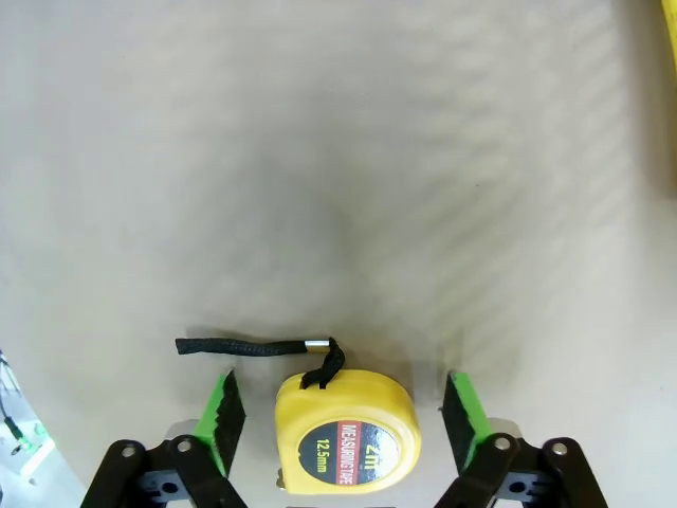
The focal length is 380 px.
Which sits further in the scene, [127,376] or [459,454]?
[127,376]

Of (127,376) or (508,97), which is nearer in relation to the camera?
(508,97)

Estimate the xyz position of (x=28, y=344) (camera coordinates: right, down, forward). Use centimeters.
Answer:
(-16.4, 4.4, 15.1)

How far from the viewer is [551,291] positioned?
0.438 feet

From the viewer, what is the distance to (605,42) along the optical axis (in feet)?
0.332

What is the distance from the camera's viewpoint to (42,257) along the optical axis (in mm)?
135

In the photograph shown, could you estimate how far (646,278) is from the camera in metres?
0.131

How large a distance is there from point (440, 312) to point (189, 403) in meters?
0.115

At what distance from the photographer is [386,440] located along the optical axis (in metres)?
0.132

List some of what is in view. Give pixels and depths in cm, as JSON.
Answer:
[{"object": "tape measure", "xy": [346, 435], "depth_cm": 13.1}]

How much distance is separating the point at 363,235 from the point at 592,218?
0.089 m

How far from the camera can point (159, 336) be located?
0.144 m

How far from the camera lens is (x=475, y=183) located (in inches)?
4.79

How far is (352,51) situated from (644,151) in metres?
0.120

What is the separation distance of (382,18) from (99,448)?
24.9cm

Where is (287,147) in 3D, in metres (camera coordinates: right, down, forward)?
(-0.017, -0.037, 0.120)

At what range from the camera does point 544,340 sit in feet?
0.462

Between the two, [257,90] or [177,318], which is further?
[177,318]
